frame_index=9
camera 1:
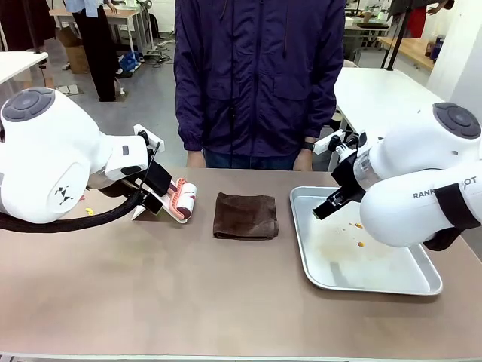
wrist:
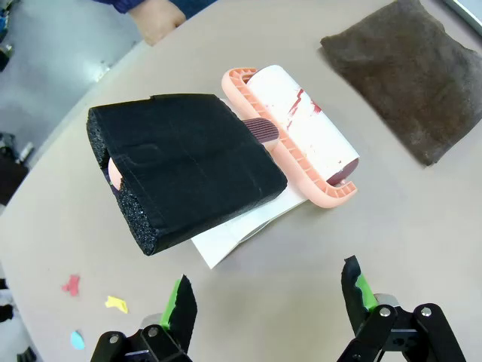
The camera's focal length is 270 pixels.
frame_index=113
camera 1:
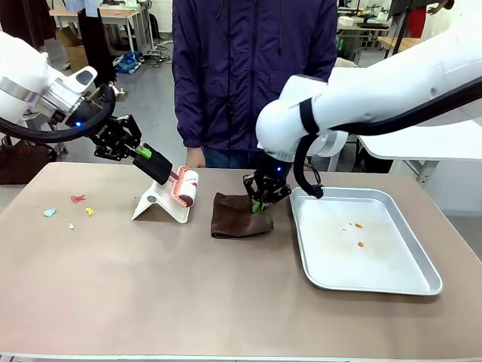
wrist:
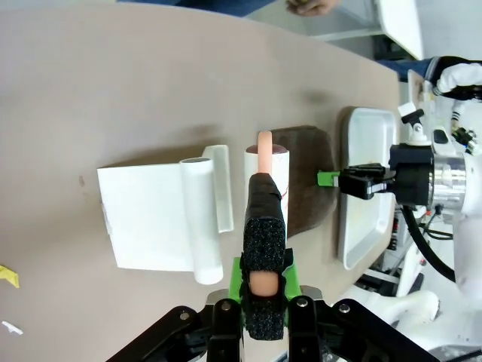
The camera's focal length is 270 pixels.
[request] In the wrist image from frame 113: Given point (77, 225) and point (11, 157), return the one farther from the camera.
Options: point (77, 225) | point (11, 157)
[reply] point (77, 225)
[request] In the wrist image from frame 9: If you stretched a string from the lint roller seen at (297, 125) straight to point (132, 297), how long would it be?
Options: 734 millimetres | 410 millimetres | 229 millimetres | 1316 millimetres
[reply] 229 millimetres
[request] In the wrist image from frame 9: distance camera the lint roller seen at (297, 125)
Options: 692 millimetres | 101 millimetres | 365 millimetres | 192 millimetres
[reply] 192 millimetres
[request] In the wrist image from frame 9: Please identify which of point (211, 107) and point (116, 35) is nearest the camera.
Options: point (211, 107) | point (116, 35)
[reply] point (211, 107)
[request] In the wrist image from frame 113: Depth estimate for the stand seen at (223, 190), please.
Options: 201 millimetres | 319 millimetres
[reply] 319 millimetres
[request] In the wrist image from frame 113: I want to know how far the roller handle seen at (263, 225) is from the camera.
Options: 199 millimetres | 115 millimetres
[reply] 115 millimetres
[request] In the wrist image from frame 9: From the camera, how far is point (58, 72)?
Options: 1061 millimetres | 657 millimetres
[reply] 1061 millimetres
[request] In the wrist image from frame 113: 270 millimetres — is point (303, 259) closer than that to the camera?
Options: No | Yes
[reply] No
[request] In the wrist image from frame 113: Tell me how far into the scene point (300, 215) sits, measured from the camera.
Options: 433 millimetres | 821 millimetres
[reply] 433 millimetres
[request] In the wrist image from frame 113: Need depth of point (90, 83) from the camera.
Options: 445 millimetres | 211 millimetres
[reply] 211 millimetres
